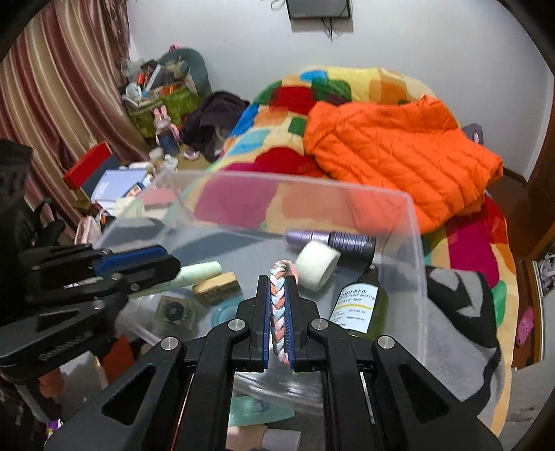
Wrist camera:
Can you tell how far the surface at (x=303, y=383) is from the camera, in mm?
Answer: The distance from the camera to the surface at (x=303, y=383) comes out to 129 millimetres.
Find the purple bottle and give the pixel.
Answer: (x=333, y=241)
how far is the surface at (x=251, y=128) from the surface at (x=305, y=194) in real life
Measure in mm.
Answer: Taking depth into account, the surface at (x=305, y=194) and the surface at (x=251, y=128) are 531 millimetres apart.
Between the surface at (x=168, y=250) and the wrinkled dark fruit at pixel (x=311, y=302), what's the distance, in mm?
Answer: I can't answer that: there isn't a wrinkled dark fruit in the photo.
